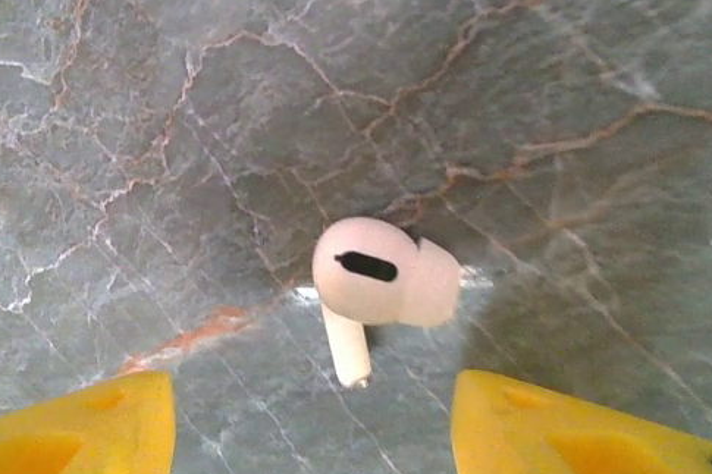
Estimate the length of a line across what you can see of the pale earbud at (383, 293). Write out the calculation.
True size ≈ 2.2 cm
Edges: (321, 309), (461, 275)
Apparent size = √((461 - 321)² + (309 - 275)²) = 144 px
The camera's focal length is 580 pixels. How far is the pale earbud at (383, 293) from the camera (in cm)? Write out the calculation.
Distance from the camera = focal length × true size / apparent size = 580 × 2.2 / 144 = 8.9 cm
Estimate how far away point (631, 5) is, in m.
0.067
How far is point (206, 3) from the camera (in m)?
0.086
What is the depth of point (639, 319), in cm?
8.2
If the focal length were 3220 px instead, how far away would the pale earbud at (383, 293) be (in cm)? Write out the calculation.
Distance from the camera = focal length × true size / apparent size = 3220 × 2.2 / 144 = 49.2 cm
